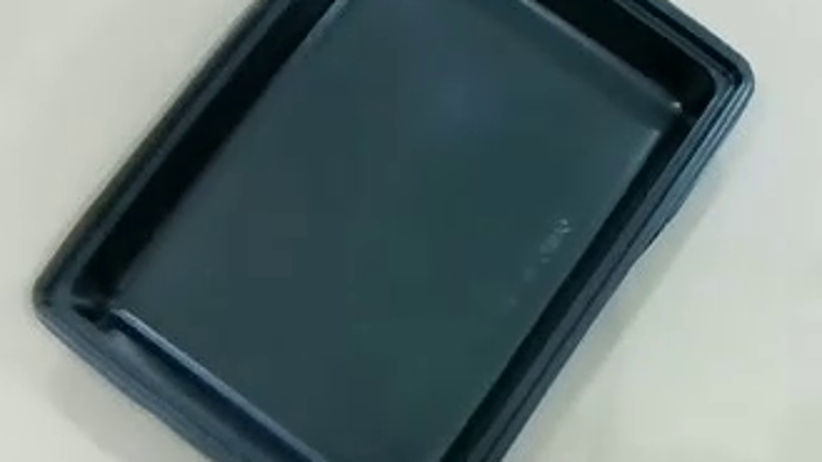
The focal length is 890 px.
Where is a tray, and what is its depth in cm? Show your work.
Position in the image: (348, 260)
Edges: (206, 70), (582, 330)
Size in pixels = sqrt((582 - 206)^2 + (330 - 70)^2) = 457 px
True size ≈ 13.3 cm
Depth = focal length * true size / size in pixels = 890 * 13.3 / 457 = 25.9 cm
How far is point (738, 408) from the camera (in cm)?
28.3
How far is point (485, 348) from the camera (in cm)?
27.3
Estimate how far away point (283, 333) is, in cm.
26.7
